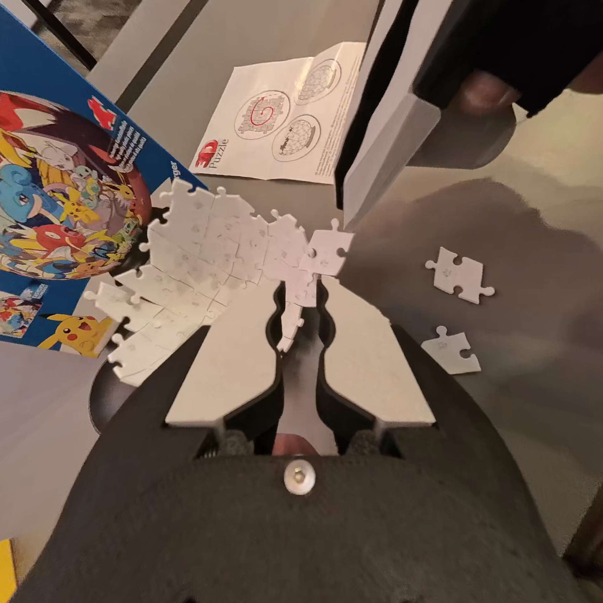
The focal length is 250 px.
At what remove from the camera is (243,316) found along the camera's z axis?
0.10 m

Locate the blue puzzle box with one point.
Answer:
(65, 211)

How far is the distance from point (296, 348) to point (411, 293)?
90 millimetres

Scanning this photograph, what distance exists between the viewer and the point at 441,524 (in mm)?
43

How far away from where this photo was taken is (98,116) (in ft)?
0.58

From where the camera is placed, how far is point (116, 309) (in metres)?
0.16

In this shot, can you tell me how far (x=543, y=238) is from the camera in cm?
15.6

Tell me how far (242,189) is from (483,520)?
0.27 m

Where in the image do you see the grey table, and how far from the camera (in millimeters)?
(424,228), 181 millimeters

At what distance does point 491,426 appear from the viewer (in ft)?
0.20

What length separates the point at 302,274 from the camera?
0.522 ft

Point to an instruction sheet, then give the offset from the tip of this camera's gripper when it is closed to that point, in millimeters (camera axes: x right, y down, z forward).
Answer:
[280,120], offset (-21, -173, 115)

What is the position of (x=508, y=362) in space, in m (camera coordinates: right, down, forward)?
(0.119, 0.035, 0.146)

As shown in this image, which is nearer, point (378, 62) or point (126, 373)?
point (378, 62)

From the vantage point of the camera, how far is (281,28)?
0.30m

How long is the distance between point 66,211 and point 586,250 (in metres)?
0.34

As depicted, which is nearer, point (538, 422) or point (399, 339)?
point (399, 339)

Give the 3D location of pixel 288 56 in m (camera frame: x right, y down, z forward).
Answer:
(-0.015, -0.271, 0.280)

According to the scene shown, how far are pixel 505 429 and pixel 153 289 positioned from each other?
22.4 cm

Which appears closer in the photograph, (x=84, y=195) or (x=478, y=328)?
(x=478, y=328)

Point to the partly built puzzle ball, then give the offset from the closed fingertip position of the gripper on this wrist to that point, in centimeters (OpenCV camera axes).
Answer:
(208, 258), offset (-6.5, -2.0, 3.2)
